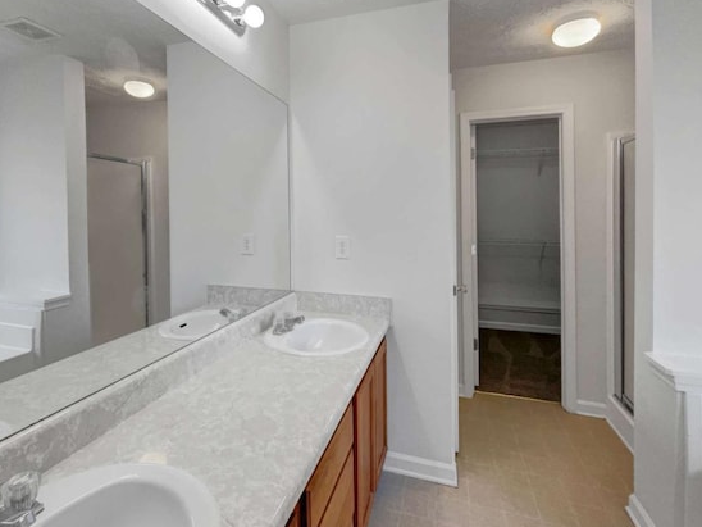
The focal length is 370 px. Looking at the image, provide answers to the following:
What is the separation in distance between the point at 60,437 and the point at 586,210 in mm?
2946

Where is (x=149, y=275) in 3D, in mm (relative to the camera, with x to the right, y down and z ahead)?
(-667, 39, 1183)

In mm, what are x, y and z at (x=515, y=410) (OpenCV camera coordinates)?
(1158, 1043, 2634)

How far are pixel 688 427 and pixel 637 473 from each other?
0.49m

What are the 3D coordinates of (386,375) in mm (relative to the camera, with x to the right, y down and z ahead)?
(182, 588, 1935)

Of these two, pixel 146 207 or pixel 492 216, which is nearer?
pixel 146 207

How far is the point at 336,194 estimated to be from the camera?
2040 mm

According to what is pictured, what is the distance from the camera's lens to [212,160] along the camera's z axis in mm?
1537

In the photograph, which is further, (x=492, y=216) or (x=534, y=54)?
(x=492, y=216)

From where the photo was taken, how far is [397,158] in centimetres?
194

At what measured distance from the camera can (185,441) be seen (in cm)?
83

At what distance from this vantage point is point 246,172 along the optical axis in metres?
1.81

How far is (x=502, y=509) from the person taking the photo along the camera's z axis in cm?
173

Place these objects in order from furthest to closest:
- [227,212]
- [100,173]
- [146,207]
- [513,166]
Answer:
[513,166] > [227,212] > [146,207] > [100,173]

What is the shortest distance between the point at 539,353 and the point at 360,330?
2.82 meters

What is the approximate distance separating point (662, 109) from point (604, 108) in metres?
1.11

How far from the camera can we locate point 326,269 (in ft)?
6.83

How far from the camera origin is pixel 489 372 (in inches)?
130

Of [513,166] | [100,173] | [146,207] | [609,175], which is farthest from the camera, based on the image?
[513,166]

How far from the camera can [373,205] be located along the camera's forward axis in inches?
78.2

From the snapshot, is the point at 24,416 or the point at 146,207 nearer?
the point at 24,416

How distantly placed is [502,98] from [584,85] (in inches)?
19.6

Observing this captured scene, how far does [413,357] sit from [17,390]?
162 cm
